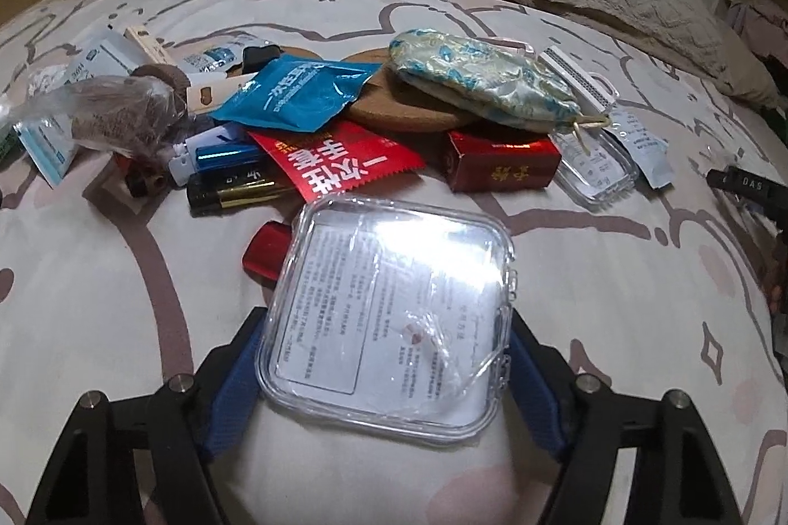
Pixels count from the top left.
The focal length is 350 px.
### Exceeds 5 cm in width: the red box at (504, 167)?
no

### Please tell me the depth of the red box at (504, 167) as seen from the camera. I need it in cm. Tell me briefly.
I'd estimate 15.2 cm.

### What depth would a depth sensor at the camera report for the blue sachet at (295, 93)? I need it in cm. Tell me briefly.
The depth is 14.7 cm.

